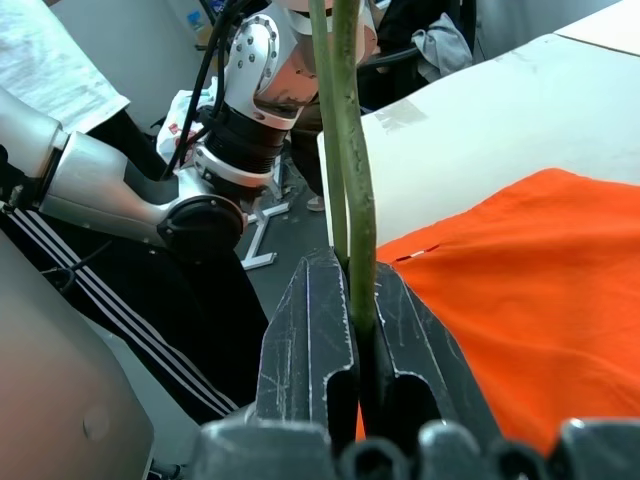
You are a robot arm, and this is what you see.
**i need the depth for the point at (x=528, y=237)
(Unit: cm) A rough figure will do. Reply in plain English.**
Looking through the camera, the point at (x=528, y=237) is about 28 cm away.

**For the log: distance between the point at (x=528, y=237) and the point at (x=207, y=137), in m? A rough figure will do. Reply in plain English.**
From the point at (x=528, y=237) to the point at (x=207, y=137) it is 0.25 m.

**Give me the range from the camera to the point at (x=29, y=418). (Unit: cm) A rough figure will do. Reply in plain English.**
The point at (x=29, y=418) lies at roughly 20 cm from the camera.

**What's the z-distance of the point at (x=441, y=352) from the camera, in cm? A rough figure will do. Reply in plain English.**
The point at (x=441, y=352) appears at a camera distance of 6 cm.

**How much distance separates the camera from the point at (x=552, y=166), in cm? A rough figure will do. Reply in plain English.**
The distance from the camera to the point at (x=552, y=166) is 37 cm.

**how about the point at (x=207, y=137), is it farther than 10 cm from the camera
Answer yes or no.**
yes

